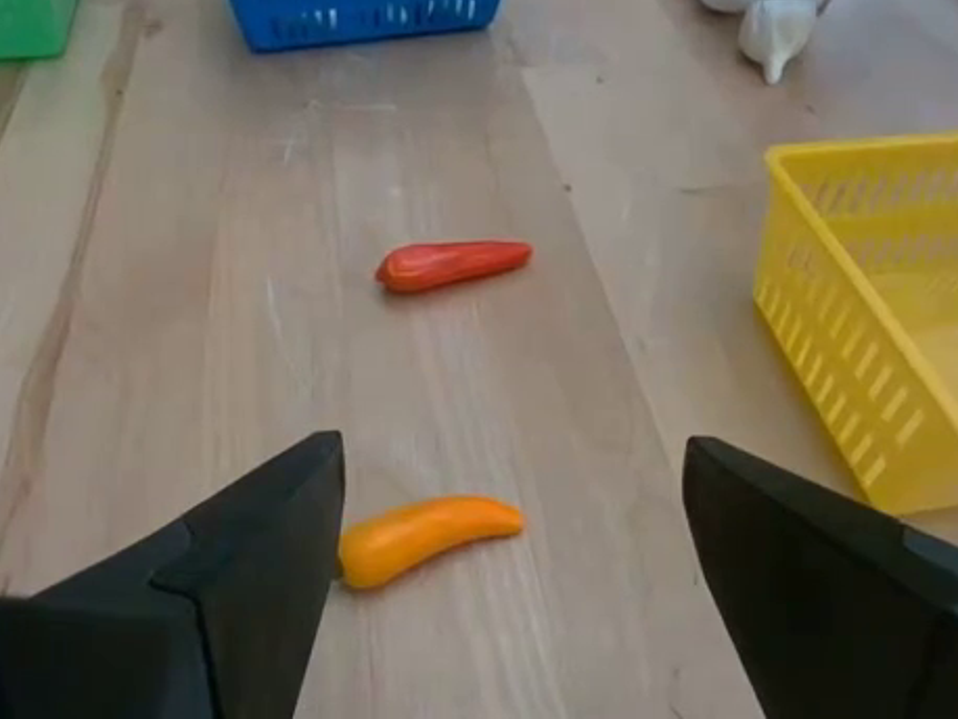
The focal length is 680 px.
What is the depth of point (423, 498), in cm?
19.4
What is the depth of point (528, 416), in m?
0.212
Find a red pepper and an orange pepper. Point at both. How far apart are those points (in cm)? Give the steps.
Red pepper: pixel (425, 266), depth ≈ 23.7 cm
Orange pepper: pixel (390, 542), depth ≈ 17.3 cm
Offset in the image plane ≈ 7.8 cm
Depth offset = 23.7 - 17.3 = 6.4 cm
Distance = √(offset in the image plane² + depth offset²) = √(7.8² + 6.4²) = 10.1 cm
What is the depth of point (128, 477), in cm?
19.5
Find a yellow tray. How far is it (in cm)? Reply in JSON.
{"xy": [938, 283], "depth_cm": 24.8}
